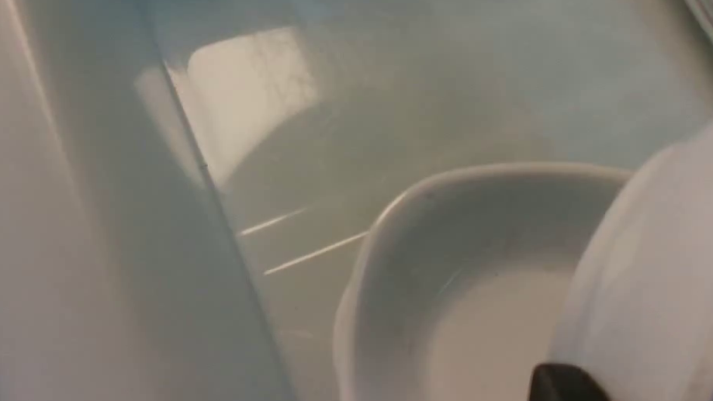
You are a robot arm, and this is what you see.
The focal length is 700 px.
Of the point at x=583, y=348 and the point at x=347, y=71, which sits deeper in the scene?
The point at x=347, y=71.

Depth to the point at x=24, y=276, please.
About 5.4 inches.

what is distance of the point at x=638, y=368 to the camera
About 3.7 inches.

